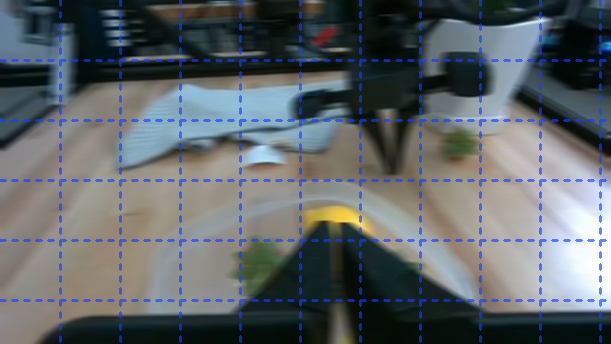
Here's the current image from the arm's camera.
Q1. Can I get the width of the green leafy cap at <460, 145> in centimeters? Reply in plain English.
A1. roughly 3.6 cm

